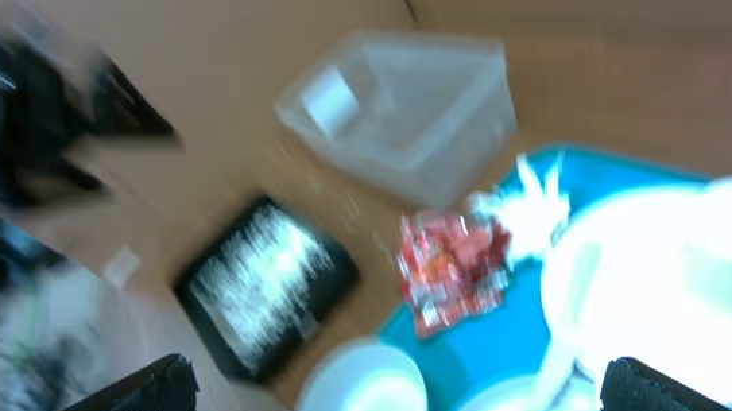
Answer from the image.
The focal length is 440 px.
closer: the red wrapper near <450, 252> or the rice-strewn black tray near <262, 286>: red wrapper
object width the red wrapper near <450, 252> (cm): 10.4
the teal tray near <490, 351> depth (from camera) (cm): 38.2
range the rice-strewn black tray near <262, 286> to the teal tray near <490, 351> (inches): 12.7
